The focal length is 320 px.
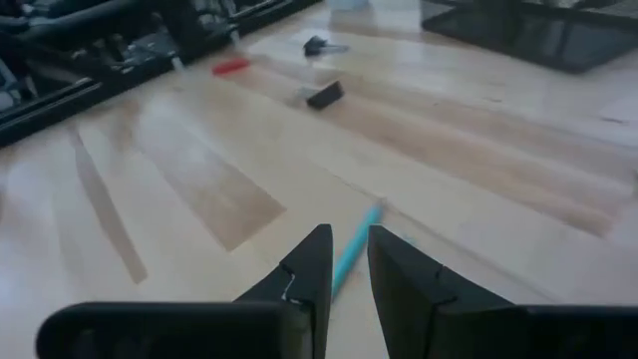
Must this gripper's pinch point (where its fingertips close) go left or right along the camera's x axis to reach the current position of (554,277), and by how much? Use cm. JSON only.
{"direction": "right", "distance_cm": 9.6}

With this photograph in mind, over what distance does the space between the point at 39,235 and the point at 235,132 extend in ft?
0.58

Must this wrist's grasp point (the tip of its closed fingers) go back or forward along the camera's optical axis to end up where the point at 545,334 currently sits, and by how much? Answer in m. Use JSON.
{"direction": "back", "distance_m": 0.073}

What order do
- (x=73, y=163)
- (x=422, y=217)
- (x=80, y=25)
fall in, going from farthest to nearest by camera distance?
(x=80, y=25) > (x=73, y=163) > (x=422, y=217)

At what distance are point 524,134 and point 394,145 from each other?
8.8cm

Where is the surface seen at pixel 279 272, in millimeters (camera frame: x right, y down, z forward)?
(-9, 20, 71)

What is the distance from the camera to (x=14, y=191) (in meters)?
0.32

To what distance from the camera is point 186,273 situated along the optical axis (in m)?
0.19

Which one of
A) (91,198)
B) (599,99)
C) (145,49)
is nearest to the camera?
(599,99)

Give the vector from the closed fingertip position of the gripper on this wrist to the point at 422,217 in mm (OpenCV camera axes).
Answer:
(48, 3, 78)

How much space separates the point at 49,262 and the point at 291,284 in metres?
0.25

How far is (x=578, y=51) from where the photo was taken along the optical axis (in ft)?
0.91

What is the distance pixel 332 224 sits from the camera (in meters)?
0.20

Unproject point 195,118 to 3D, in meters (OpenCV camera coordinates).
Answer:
(-0.137, -0.069, 0.357)

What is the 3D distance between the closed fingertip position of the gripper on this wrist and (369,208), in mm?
94

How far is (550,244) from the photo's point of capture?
0.519 ft

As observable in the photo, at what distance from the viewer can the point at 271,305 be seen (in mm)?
36

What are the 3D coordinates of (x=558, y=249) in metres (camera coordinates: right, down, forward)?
(0.115, 0.033, 0.155)

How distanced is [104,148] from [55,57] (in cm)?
17.7

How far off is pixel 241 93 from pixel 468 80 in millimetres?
242

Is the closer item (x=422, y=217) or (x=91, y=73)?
(x=422, y=217)

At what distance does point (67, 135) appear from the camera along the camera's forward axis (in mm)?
400

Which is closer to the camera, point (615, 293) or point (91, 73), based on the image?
point (615, 293)

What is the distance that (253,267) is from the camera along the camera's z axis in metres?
0.19

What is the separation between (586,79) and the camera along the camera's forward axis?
0.25 metres

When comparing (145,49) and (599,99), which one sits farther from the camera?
(145,49)

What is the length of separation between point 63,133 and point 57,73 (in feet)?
0.30
